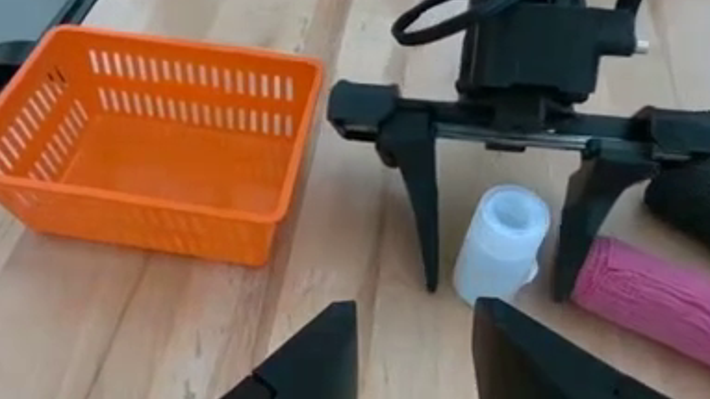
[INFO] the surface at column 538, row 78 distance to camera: 25 cm.
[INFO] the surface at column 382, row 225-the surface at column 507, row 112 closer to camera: The surface at column 507, row 112.
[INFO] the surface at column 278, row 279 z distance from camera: 30 cm.
